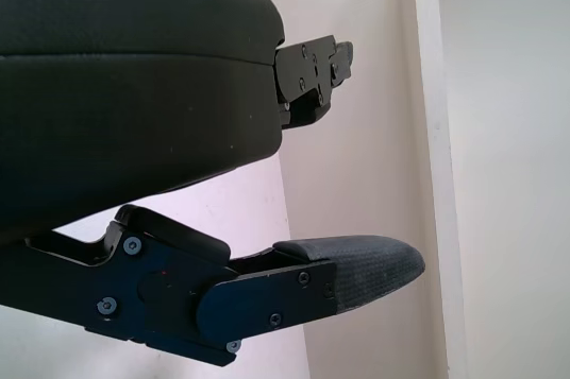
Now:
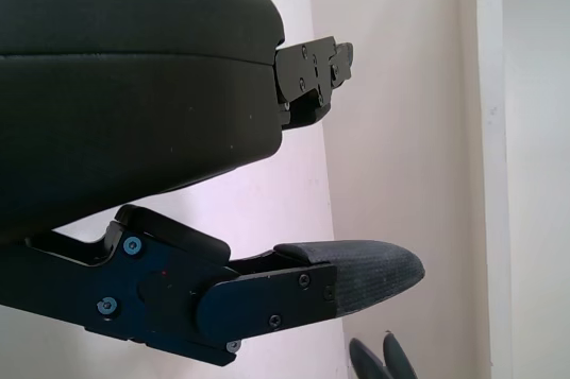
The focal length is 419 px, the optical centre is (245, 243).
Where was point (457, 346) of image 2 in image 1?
[416, 355]
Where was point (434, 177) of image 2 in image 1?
[388, 192]
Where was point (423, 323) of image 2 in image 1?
[383, 334]
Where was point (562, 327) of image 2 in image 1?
[511, 332]
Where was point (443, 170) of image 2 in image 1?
[396, 184]
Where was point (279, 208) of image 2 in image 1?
[235, 231]
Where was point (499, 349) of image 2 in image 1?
[455, 357]
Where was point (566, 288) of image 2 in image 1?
[514, 294]
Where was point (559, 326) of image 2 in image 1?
[509, 331]
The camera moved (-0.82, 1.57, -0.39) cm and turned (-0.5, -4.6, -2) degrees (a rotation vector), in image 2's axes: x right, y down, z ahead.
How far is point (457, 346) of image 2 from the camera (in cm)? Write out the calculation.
Match in image 1: (416, 355)
Lens distortion: small
With the camera's turn undone = (416, 355) rotated by (0.5, 4.6, 2) degrees = (452, 362)
Shift in y = 362 − 346 = 16 px
Pixels from centre = 362 − 243 = 119 px
Depth = (focal length × move down − pixels from centre × move ahead) ÷ shift = (419 × 1.57 − 119 × (-0.39)) ÷ 16 = (657.83 − (-46.41)) ÷ 16 = 704.24 ÷ 16 = 44.0 cm
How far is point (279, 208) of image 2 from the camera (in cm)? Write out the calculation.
Match in image 1: (235, 231)
Lens distortion: small
With the camera's turn undone = (235, 231) rotated by (0.5, 4.6, 2) degrees = (269, 228)
Shift in y = 228 − 208 = 20 px
Pixels from centre = 228 − 243 = -15 px
Depth = (focal length × move down − pixels from centre × move ahead) ÷ shift = (419 × 1.57 − (-15) × (-0.39)) ÷ 20 = (657.83 − 5.85) ÷ 20 = 651.98 ÷ 20 = 32.6 cm
